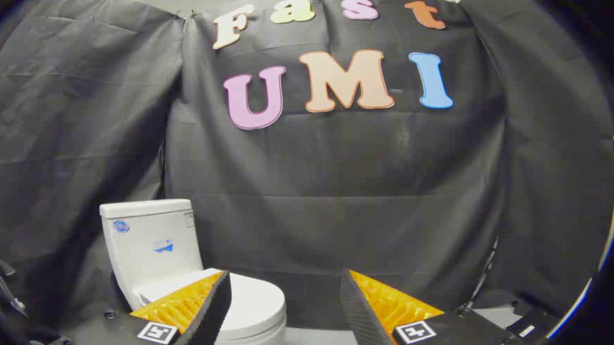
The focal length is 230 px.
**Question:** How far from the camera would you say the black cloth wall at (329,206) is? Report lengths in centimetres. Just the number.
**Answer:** 83.0

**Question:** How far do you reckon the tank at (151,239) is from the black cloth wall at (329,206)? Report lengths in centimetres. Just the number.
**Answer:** 64.1

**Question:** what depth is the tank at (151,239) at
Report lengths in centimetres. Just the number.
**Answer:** 58.6

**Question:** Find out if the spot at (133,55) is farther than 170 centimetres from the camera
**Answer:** No

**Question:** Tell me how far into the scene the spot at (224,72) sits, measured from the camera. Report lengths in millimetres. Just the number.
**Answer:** 940

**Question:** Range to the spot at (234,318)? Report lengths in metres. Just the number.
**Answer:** 0.394

